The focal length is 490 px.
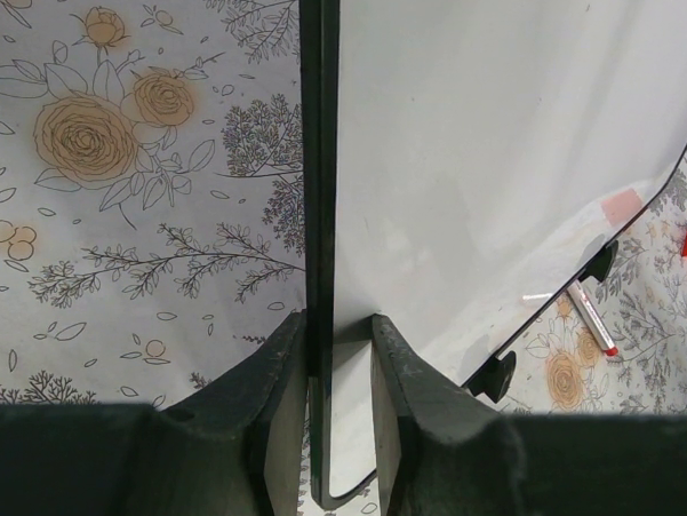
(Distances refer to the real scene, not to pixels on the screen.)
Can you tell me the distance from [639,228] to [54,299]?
1.546 feet

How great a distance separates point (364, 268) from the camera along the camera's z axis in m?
0.128

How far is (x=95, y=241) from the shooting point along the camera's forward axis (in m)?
0.200

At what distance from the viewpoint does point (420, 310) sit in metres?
0.168

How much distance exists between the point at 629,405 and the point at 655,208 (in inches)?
8.33

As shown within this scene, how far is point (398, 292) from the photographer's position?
149mm

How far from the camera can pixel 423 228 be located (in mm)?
142

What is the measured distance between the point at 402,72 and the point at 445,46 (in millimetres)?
15

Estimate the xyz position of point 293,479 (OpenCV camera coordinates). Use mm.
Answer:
(-12, 52, 114)

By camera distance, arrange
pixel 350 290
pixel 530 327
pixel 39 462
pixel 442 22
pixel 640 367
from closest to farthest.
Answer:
1. pixel 39 462
2. pixel 442 22
3. pixel 350 290
4. pixel 530 327
5. pixel 640 367

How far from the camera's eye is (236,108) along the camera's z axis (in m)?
0.250

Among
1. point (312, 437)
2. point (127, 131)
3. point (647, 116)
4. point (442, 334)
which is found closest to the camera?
point (312, 437)

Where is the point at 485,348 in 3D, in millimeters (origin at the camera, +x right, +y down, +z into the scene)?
(74, 47, 254)

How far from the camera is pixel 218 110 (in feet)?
0.800

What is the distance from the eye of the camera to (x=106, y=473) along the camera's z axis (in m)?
0.033

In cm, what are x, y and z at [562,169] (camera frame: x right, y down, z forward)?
(9.4, -3.8, 20.9)

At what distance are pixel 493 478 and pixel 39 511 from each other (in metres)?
0.032

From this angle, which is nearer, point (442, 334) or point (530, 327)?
point (442, 334)

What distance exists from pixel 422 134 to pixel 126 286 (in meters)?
0.143

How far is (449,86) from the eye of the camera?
0.118 meters

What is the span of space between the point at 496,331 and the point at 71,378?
19.7cm

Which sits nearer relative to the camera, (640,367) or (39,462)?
(39,462)

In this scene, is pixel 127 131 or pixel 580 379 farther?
pixel 580 379
